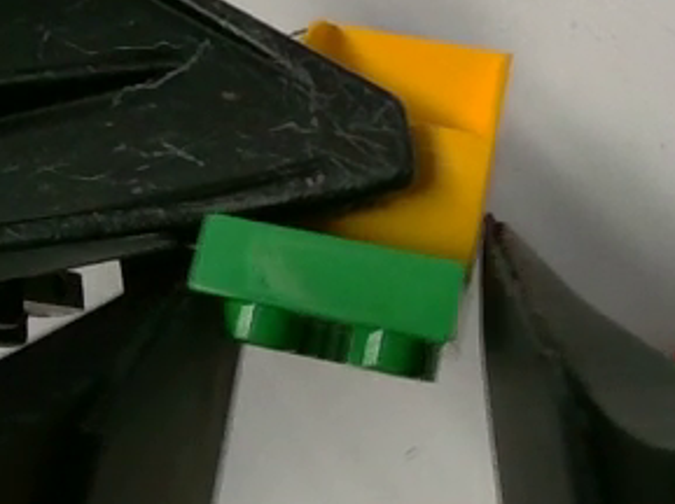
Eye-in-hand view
Input: How much does the green lego near (367, 304) measure along its longest side in inches?
Output: 1.3 inches
